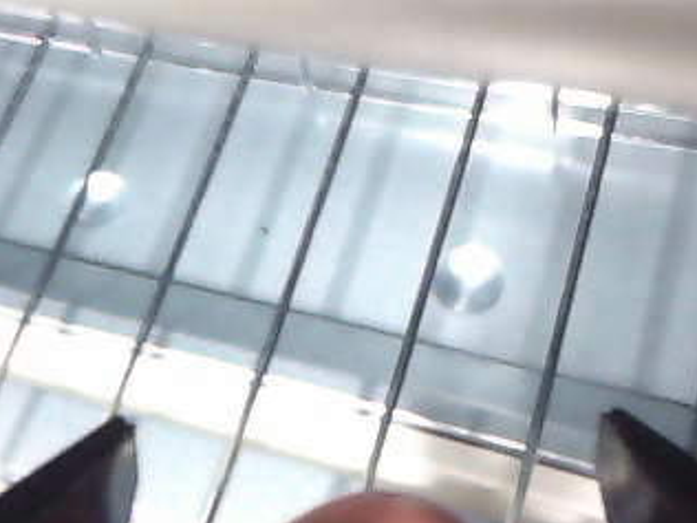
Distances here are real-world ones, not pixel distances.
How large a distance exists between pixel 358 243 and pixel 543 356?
0.169 feet

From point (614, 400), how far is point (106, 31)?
0.169 m

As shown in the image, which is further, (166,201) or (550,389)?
(166,201)

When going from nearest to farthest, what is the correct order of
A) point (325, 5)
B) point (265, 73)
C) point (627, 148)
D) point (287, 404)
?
1. point (325, 5)
2. point (287, 404)
3. point (627, 148)
4. point (265, 73)

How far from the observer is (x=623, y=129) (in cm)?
23.8

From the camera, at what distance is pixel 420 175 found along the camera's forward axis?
0.793 ft

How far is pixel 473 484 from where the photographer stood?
0.647 feet

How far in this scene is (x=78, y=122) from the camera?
0.891 feet

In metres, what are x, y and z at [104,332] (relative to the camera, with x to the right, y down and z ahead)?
(-0.054, 0.015, 0.221)

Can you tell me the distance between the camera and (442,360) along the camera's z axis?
0.221 metres

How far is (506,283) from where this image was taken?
22.6 cm

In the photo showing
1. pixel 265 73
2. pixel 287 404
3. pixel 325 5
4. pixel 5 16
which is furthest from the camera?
pixel 5 16

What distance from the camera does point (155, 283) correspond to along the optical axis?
0.789 ft

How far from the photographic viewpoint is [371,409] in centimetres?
20.6

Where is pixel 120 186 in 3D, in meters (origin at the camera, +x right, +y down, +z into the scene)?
(-0.060, -0.020, 0.261)

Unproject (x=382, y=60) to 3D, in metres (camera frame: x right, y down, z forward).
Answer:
(0.002, -0.015, 0.071)

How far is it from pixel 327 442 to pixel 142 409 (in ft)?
0.143

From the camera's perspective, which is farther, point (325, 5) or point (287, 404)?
point (287, 404)

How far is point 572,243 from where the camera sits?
8.96 inches

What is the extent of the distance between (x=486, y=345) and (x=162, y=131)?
10.5cm

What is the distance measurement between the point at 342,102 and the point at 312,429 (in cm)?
9.0

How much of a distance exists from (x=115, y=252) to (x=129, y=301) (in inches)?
0.88

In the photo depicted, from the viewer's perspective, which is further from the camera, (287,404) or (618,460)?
(287,404)
